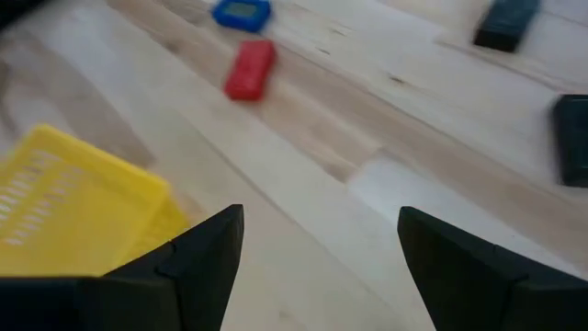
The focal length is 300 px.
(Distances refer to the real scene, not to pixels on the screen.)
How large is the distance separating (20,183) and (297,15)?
295 millimetres

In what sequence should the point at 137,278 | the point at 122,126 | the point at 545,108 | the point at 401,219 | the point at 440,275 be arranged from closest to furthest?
the point at 137,278
the point at 440,275
the point at 401,219
the point at 545,108
the point at 122,126

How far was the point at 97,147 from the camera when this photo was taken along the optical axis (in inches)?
11.76

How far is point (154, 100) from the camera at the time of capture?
1.018ft

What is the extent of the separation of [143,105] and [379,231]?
0.865ft

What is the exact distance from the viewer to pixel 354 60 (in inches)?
10.86

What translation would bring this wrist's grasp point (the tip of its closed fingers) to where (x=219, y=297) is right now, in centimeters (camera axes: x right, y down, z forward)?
(-3.1, 1.7, -2.7)

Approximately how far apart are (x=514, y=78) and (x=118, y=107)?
37.1 centimetres

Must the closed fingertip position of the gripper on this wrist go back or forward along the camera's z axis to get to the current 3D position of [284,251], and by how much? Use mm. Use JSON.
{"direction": "forward", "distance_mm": 102}

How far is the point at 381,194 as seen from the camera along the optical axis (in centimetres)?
21.4

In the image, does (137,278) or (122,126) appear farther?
(122,126)

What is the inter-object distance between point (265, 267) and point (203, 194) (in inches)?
3.20

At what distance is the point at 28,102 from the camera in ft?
1.17

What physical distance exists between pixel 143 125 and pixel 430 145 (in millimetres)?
264

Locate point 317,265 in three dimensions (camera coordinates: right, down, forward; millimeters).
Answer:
(16, 66, 202)

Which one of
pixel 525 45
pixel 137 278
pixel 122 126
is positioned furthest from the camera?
pixel 122 126

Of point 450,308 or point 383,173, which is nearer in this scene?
point 450,308

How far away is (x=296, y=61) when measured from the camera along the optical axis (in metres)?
0.29

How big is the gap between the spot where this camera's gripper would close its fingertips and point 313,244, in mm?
106

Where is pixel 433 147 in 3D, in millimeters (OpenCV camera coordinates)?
(104, -15, 222)

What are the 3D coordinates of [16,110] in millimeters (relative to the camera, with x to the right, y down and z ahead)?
(-331, -68, 354)

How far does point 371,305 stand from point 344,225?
53 millimetres

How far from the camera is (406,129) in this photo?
0.765ft

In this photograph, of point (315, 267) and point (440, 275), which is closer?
point (440, 275)

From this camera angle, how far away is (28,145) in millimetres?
225

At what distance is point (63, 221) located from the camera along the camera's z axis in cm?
26.2

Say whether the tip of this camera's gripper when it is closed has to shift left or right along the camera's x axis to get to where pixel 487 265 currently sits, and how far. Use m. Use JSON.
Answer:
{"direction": "right", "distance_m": 0.031}
